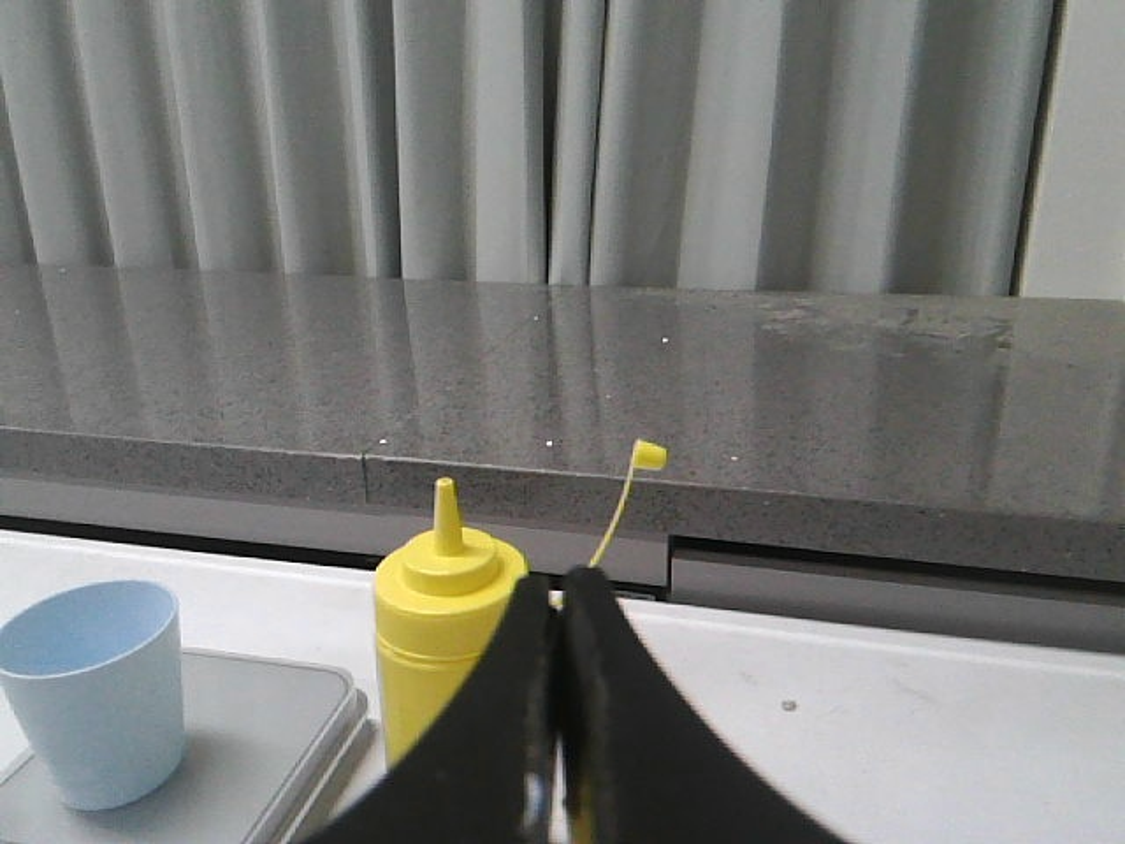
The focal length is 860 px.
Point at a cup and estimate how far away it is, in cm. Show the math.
Pixel: (115, 628)
Edges: (86, 585), (97, 808)
Size in the image = √((97 - 86)² + (808 - 585)²) = 223 px
Actual size ≈ 10.0 cm
Depth = focal length · actual size / size in the image = 860 · 10.0 / 223 = 38.6 cm
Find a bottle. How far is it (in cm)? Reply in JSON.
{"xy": [443, 588], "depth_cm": 32.6}
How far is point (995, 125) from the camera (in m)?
1.027
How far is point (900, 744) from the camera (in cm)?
47.8
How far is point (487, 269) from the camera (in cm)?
124.1
